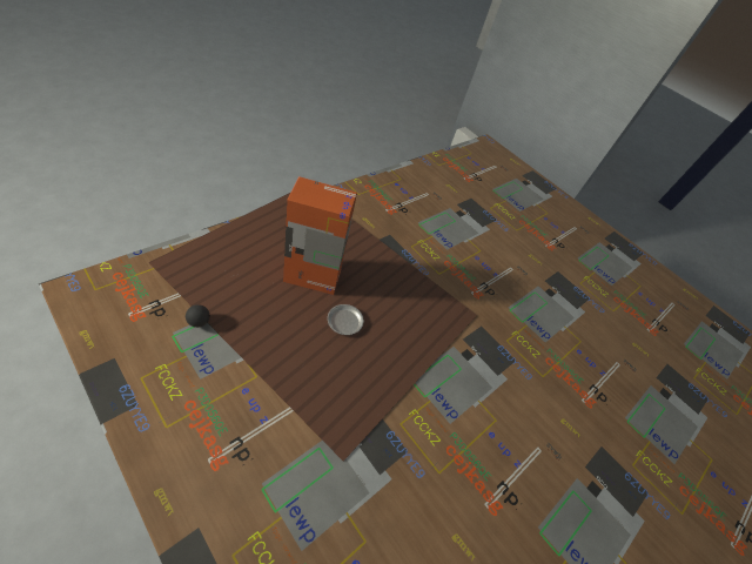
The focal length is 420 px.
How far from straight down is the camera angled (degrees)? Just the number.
41

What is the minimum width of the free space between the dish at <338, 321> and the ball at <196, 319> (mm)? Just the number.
156

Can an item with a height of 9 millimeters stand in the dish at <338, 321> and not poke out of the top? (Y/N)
N

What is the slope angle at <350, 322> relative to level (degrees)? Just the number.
0

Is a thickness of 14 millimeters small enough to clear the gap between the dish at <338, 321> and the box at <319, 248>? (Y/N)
Y

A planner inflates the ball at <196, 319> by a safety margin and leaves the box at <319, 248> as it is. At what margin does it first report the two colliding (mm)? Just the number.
116

